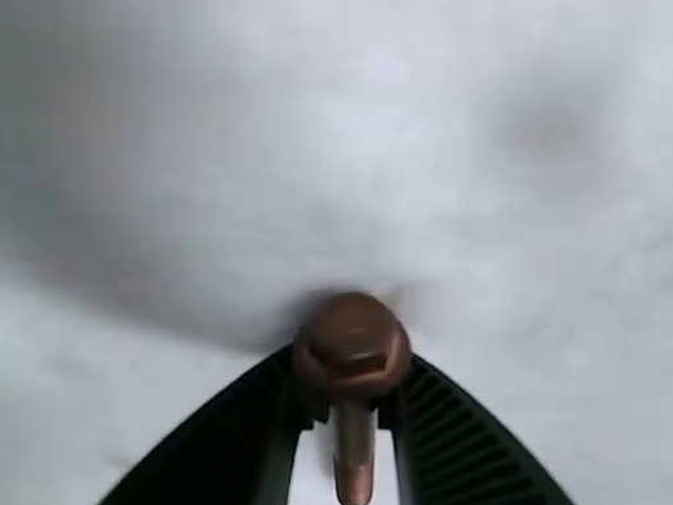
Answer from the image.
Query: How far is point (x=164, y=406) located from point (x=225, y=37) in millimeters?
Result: 93 millimetres
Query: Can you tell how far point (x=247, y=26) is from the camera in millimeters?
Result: 87 millimetres
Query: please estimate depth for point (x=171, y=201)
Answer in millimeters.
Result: 107 millimetres
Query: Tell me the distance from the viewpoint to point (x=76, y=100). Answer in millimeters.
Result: 95 millimetres
